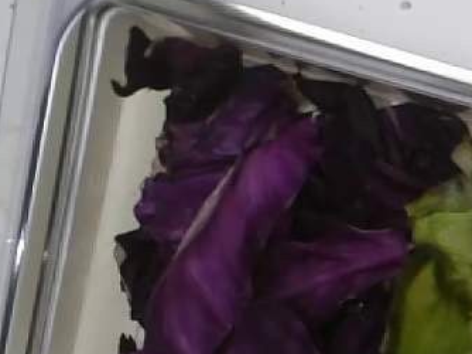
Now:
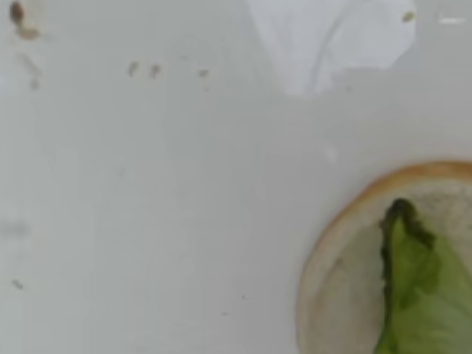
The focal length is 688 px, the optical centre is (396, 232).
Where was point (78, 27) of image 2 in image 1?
out of view
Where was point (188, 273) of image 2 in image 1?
out of view
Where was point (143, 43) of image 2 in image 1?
out of view
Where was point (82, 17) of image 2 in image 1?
out of view
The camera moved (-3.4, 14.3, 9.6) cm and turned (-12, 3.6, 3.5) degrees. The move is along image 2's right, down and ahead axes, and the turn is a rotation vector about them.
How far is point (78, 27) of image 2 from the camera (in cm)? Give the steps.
Match in image 1: out of view, so can't triangulate
Estimated depth: about 17.9 cm
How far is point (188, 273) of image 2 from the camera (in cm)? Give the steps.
Match in image 1: out of view, so can't triangulate
Estimated depth: about 20.3 cm
